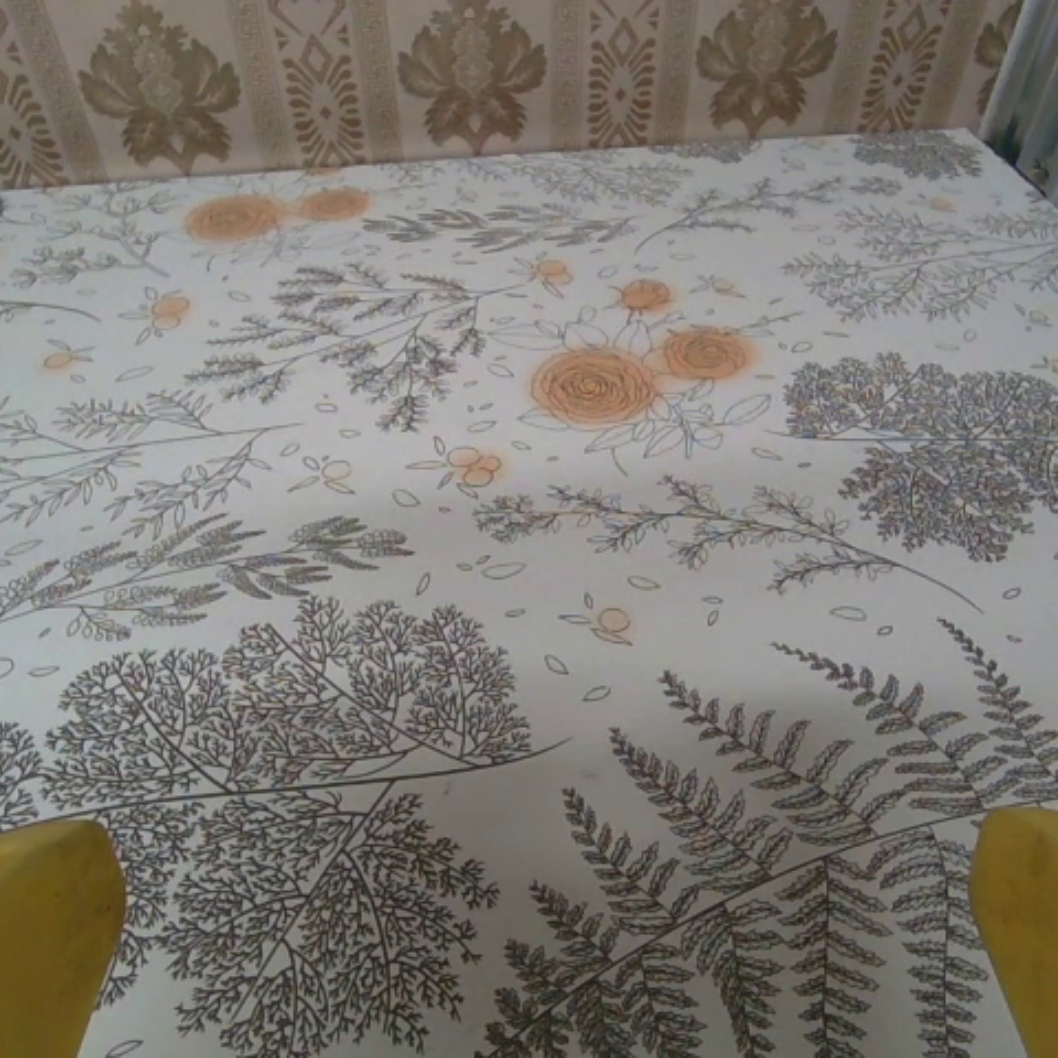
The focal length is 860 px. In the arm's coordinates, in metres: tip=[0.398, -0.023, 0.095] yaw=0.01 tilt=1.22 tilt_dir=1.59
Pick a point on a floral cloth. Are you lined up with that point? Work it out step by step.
Floral cloth: pixel (554, 441)
Where the gripper would land if it went straight down: (552, 1051)
Error right in the picture ≈ 0.005 m
Error up in the picture ≈ 0.161 m
Picture right, in the arm's axes = (cos(yaw), sin(yaw)) = (cos(0.01), sin(0.01)) = (1.000, 0.010)
Picture up, in the arm's axes = (-sin(yaw), cos(yaw)) = (-0.010, 1.000)
Move = error right · picture right + error up · picture up = 0.005 · (1.000, 0.010) + 0.161 · (-0.010, 1.000) = (0.003, 0.161) m
New position = tip + move = (0.398, -0.023) + (0.003, 0.161) = (0.401, 0.138) m
Distance to move = √(0.003² + 0.161²) = 0.161 m
Lined up (within 0.02 m)? 0.161 ≥ 0.02, so no
